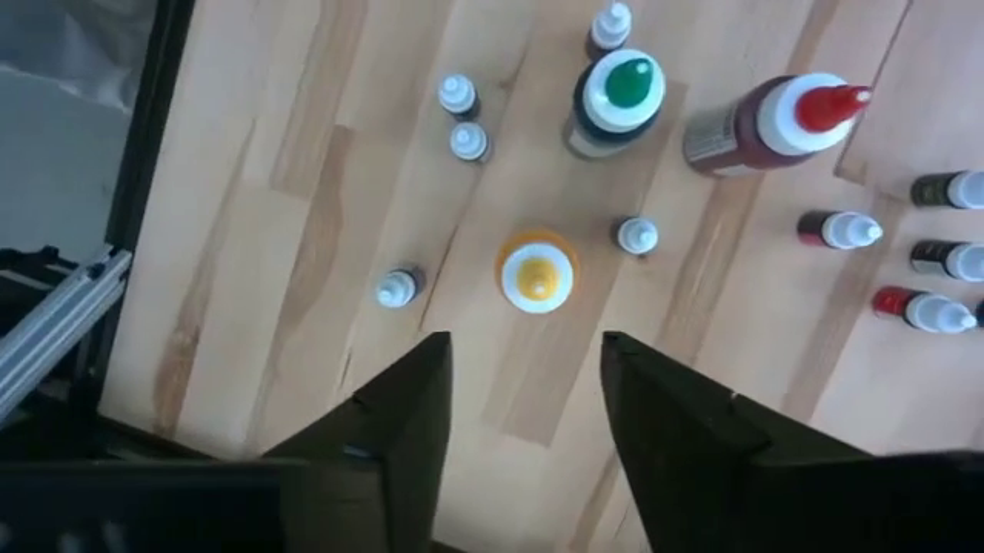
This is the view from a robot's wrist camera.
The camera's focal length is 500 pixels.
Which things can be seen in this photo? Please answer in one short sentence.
Several small and large bottles, a wooden surface, a metal rail and two dark gripper fingers are in view.
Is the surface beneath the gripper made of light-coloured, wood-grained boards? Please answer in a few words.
Yes, it is light wood.
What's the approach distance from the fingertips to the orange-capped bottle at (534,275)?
75mm
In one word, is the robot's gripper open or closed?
Open
